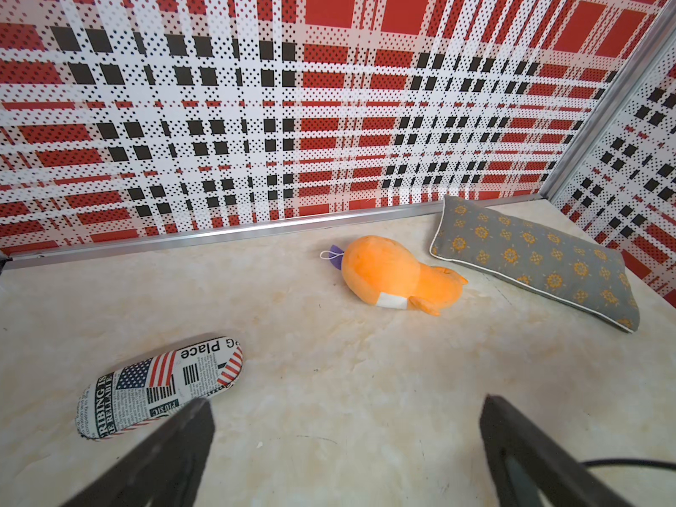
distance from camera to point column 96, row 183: 43.9 cm
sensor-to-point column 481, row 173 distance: 70.3 cm
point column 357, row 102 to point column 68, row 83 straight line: 38.7 cm
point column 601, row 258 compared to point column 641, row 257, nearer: Point column 601, row 258
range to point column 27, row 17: 30.0 cm
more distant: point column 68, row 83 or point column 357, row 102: Point column 357, row 102
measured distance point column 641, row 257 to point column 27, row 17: 110.1 cm
